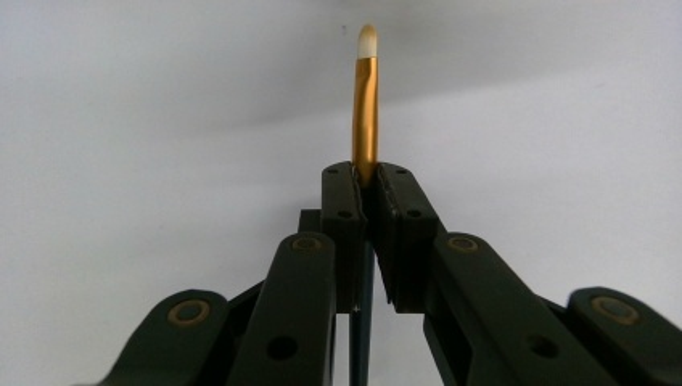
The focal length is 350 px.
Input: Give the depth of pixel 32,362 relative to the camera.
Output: Close to 14.0cm.
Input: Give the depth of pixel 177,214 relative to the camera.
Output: Close to 13.5cm.
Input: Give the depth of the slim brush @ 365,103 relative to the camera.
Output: Close to 10.8cm.
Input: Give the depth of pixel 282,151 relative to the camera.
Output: Close to 13.4cm.
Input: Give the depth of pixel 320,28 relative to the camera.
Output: Close to 12.7cm.
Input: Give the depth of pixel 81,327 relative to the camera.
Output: Close to 13.9cm.
